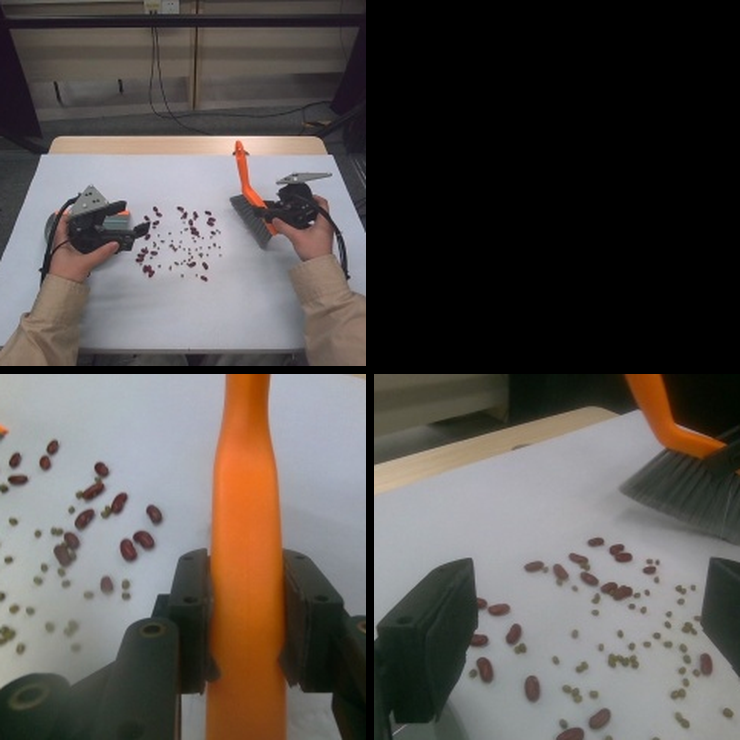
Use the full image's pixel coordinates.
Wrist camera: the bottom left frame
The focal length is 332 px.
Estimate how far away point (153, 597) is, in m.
0.19
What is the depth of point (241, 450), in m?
0.10
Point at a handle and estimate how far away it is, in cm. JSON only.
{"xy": [244, 563], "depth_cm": 8.9}
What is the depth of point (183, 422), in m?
0.27
